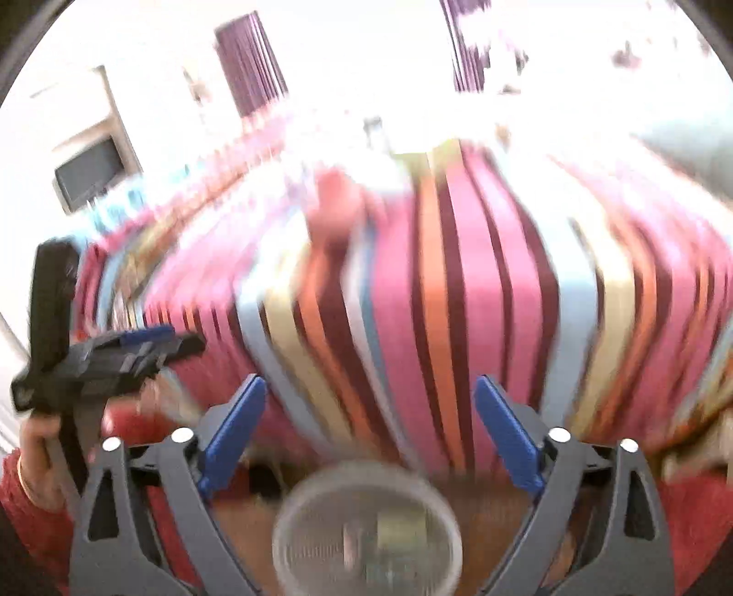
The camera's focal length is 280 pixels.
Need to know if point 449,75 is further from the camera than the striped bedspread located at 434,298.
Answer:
Yes
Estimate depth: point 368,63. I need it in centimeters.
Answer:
214.2 centimeters
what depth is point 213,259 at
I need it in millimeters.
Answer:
336 millimeters
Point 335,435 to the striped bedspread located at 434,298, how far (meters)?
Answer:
0.202 meters
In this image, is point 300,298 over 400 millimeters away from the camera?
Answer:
No
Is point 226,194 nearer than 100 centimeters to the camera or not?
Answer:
Yes
